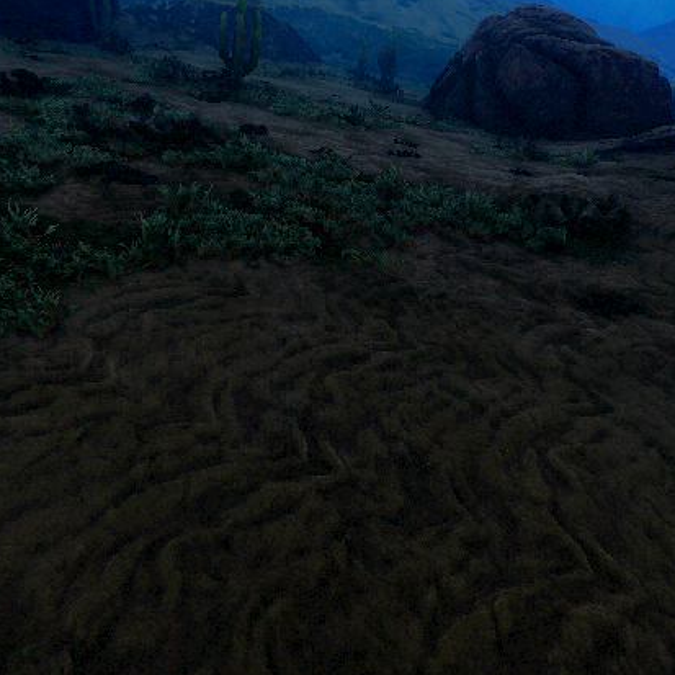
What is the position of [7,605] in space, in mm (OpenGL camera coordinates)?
(-1096, -896, -2009)

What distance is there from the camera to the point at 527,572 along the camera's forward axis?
2219 mm

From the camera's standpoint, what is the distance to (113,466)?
2.58 m

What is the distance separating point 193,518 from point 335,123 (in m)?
12.4

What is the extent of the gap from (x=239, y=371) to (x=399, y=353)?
3.59 feet

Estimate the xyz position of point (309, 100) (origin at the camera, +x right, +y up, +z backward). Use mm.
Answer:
(-848, 7832, -16915)

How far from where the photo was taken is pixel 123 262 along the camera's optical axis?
4419mm

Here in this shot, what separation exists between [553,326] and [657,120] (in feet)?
51.2

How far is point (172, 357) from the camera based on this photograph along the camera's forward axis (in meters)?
3.40

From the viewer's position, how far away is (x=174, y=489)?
245 centimetres

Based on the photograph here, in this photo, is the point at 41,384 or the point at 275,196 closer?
the point at 41,384

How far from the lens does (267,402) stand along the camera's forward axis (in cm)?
309

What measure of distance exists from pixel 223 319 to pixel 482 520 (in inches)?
89.3

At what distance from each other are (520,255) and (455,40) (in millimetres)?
67677

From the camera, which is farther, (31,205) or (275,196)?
(275,196)

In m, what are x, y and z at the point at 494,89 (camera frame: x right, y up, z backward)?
(5.88, 9.29, -18.28)

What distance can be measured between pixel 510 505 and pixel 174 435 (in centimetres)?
171

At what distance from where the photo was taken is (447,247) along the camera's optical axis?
19.3 ft

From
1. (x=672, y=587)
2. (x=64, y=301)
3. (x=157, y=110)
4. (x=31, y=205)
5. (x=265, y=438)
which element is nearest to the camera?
(x=672, y=587)

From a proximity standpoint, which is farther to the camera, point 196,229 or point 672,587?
point 196,229

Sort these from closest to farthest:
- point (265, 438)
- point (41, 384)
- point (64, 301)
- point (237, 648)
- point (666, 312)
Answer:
1. point (237, 648)
2. point (265, 438)
3. point (41, 384)
4. point (64, 301)
5. point (666, 312)

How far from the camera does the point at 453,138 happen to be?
573 inches

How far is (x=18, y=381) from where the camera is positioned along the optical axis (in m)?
3.03
